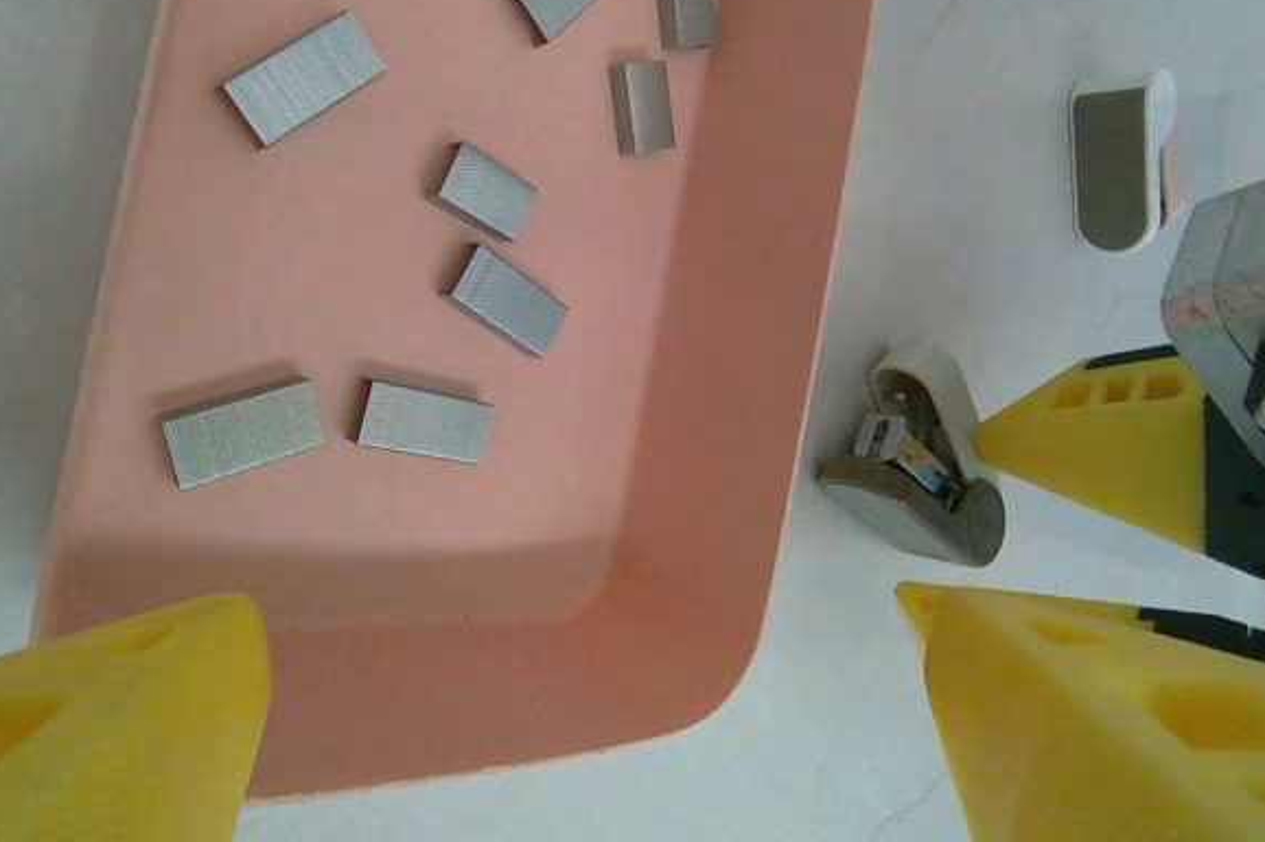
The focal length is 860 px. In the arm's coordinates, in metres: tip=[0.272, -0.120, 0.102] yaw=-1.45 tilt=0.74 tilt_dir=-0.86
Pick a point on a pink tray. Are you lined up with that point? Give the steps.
Pink tray: pixel (554, 600)
Going straight down, the gripper lands at: (322, 482)
Error right in the picture ≈ 0.053 m
Error up in the picture ≈ -0.036 m
Picture right, in the arm's axes = (cos(yaw), sin(yaw)) = (cos(-1.45), sin(-1.45)) = (0.121, -0.993)
Picture up, in the arm's axes = (-sin(yaw), cos(yaw)) = (0.993, 0.121)
Move = error right × picture right + error up × picture up = 0.053 × (0.121, -0.993) + (-0.036) × (0.993, 0.121) = (-0.029, -0.057) m
Goal = tip + move = (0.272, -0.120) + (-0.029, -0.057) = (0.243, -0.177) m
Length of the move = √((-0.029)² + (-0.057)²) = 0.064 m
Lined up (within 0.02 m)? 0.064 ≥ 0.02, so no
